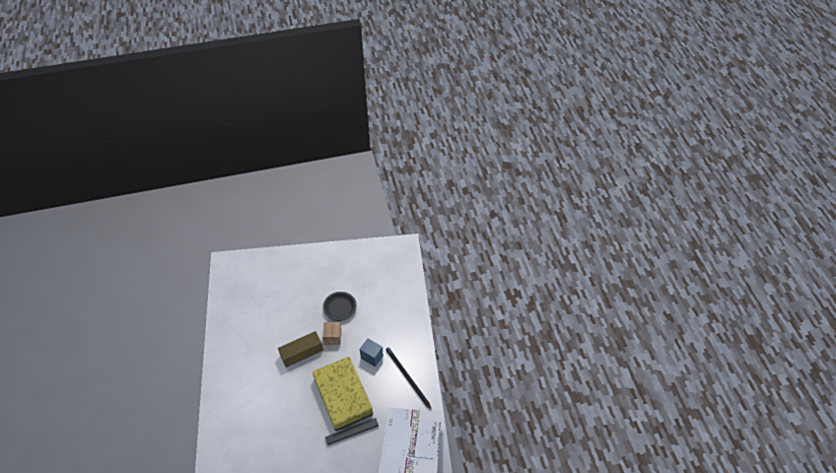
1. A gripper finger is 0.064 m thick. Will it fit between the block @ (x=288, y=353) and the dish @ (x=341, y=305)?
no
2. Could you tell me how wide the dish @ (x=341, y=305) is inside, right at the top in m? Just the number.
0.050
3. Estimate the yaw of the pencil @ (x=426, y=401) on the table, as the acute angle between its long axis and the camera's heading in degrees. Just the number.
34
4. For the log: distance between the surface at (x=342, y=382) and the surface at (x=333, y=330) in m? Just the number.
0.095
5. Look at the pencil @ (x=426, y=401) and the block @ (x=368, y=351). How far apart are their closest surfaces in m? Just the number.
0.008
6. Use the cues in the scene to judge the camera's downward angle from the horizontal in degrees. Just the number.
53
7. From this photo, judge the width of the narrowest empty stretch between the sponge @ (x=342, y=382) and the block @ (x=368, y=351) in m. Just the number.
0.019
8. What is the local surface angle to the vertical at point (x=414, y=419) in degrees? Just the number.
69
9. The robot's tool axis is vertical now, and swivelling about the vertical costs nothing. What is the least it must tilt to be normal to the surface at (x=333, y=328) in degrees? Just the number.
0
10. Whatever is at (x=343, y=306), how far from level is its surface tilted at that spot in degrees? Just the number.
0
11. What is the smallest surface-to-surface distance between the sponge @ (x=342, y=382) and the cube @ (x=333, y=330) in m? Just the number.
0.038
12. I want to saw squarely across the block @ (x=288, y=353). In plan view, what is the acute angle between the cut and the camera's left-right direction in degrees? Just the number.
62
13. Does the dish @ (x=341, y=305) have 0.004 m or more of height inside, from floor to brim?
yes
